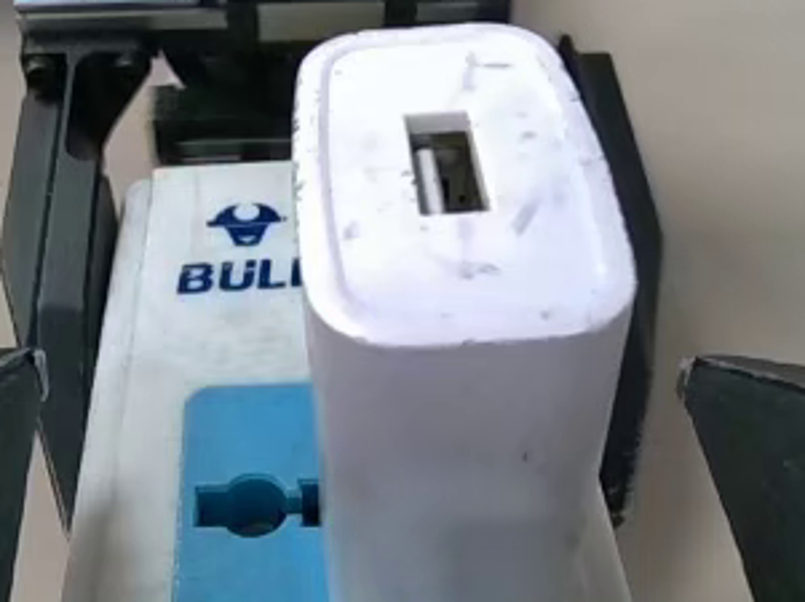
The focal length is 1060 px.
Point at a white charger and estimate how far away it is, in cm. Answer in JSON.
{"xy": [466, 343], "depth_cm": 7.7}
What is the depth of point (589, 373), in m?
0.079
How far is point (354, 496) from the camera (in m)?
0.086
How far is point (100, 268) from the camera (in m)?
0.146
